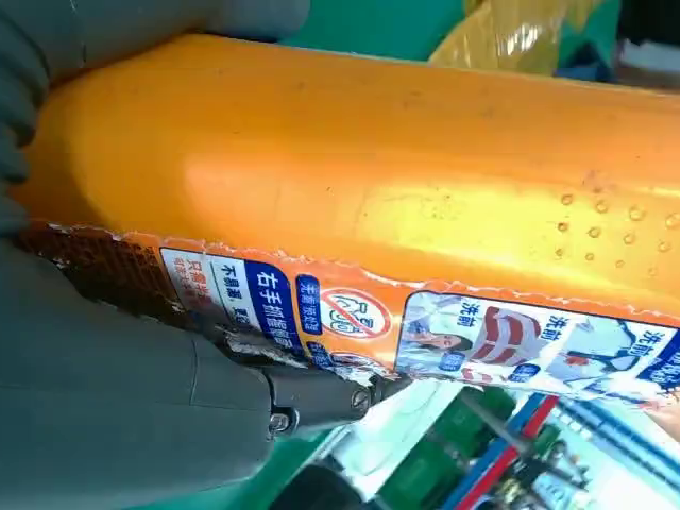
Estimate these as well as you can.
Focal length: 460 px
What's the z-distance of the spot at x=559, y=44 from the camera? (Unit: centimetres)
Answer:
Estimated at 62 centimetres.
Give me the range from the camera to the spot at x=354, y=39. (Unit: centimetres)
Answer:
Looks like 38 centimetres.
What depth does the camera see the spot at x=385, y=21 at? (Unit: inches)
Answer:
Close to 15 inches.
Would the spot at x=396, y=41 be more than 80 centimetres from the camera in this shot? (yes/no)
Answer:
no
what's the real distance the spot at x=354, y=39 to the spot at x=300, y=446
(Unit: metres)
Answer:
About 0.56 metres apart.
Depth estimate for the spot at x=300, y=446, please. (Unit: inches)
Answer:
Depth: 27 inches.
